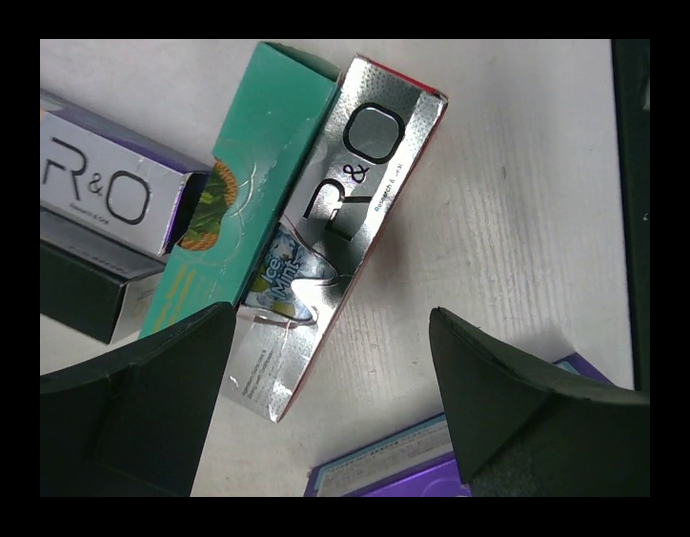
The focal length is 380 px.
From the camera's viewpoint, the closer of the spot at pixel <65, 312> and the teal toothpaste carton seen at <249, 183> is the teal toothpaste carton seen at <249, 183>.
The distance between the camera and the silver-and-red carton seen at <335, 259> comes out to 18.1cm.
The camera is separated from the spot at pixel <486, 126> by 19.8cm.
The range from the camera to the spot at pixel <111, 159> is 18.8cm.
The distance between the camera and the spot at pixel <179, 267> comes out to 18.8cm.
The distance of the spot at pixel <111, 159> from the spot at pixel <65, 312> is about 8.8cm.
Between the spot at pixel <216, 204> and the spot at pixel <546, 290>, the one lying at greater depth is the spot at pixel <546, 290>.
